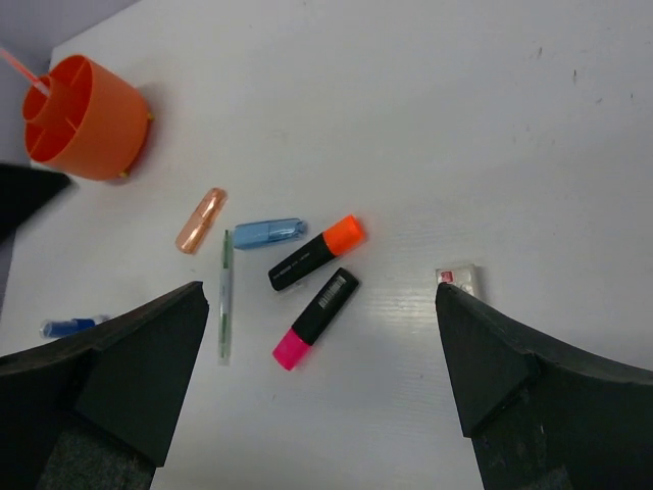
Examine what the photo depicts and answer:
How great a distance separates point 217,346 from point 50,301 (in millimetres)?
340

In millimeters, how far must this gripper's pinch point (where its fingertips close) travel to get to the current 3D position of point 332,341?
225

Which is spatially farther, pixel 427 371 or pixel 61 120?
pixel 61 120

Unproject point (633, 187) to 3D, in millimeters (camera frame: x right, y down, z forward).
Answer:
(210, -39, 279)

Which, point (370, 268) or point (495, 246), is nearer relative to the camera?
point (495, 246)

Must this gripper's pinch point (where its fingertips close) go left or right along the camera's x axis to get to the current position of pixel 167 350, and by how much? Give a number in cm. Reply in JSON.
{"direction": "left", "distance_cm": 4.3}

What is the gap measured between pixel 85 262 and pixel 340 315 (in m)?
0.415

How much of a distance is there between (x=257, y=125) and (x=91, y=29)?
1.596 ft

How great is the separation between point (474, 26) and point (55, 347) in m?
0.399

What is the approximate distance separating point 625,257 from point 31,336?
74.0cm

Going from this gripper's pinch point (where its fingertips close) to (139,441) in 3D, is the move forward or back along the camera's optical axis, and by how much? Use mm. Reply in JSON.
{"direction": "back", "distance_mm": 49}

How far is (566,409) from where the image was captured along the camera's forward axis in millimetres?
64

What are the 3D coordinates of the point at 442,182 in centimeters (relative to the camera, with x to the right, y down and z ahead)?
(9.2, -5.2, 34.5)

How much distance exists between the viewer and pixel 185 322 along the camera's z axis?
0.129 metres

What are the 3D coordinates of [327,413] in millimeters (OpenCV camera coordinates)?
(-7, 151, 351)

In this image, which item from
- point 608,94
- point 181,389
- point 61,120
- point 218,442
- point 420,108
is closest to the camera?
point 181,389

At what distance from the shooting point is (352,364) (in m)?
0.349

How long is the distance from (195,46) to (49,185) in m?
0.391

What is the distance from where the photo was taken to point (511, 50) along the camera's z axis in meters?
0.340

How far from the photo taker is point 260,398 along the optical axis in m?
0.385

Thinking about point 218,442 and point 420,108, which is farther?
point 218,442

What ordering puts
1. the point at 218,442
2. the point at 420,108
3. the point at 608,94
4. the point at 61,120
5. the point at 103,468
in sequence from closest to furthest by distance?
the point at 103,468 → the point at 608,94 → the point at 420,108 → the point at 218,442 → the point at 61,120

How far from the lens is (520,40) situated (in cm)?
33.8

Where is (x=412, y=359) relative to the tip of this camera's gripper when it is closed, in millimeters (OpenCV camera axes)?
(69, 77, 177)

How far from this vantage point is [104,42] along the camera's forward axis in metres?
0.673

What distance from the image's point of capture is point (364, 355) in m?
0.346

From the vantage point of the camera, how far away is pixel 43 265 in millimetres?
616
